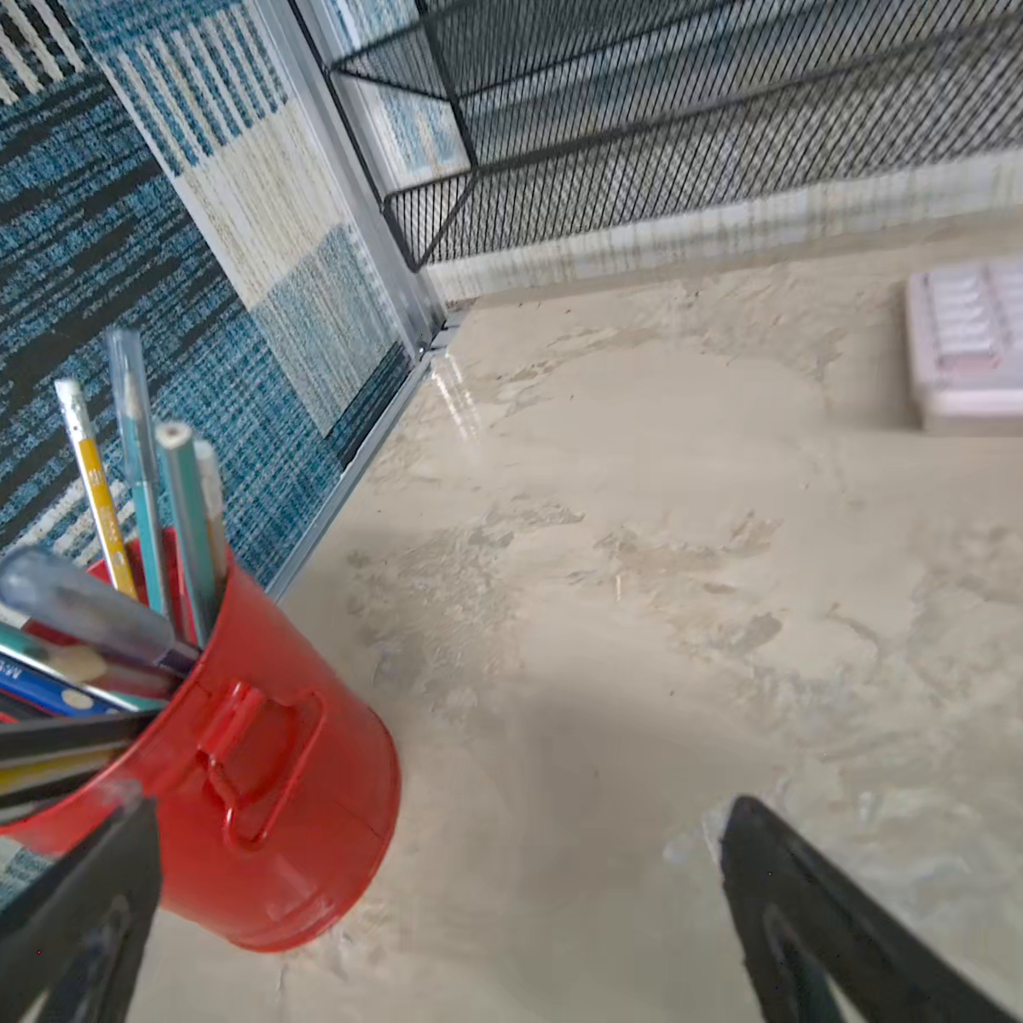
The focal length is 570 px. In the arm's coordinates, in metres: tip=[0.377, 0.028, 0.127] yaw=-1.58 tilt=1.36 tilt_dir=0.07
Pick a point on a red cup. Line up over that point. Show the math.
Red cup: pixel (272, 798)
Where the gripper would land: (586, 989)
Offset right in the image ≈ -0.075 m
Offset up in the image ≈ 0.037 m
Image right, in the arm's axes = (cos(yaw), sin(yaw)) = (cos(-1.58), sin(-1.58)) = (-0.009, -1.000)
Image up, in the arm's axes = (-sin(yaw), cos(yaw)) = (1.000, -0.009)
Move = offset right × image right + offset up × image up = -0.075 × (-0.009, -1.000) + 0.037 × (1.000, -0.009) = (0.038, 0.075) m
Target = tip + move = (0.377, 0.028) + (0.038, 0.075) = (0.415, 0.103) m
Length of the move = √(0.038² + 0.075²) = 0.084 m
Lined up before the move (within 0.02 m)? 0.084 ≥ 0.02, so no
